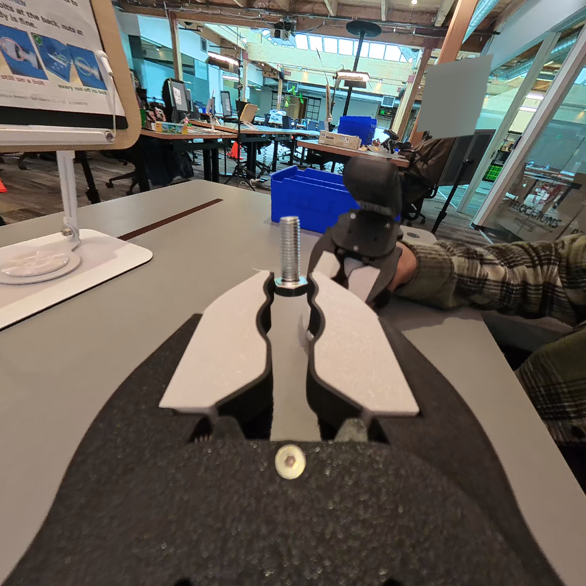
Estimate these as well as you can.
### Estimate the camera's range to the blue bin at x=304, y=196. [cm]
52.5 cm

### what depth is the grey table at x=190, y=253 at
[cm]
40.8 cm

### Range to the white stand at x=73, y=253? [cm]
34.1 cm

